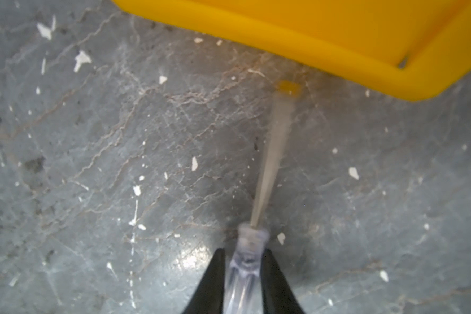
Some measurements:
The straight-line distance between the gripper tips and the screwdriver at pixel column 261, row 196 is 3.0 cm.
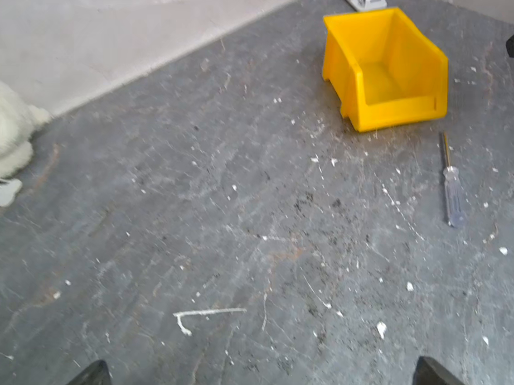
The straight-line distance between the gripper tips and the screwdriver at pixel column 451, row 181 is 37.5 cm.
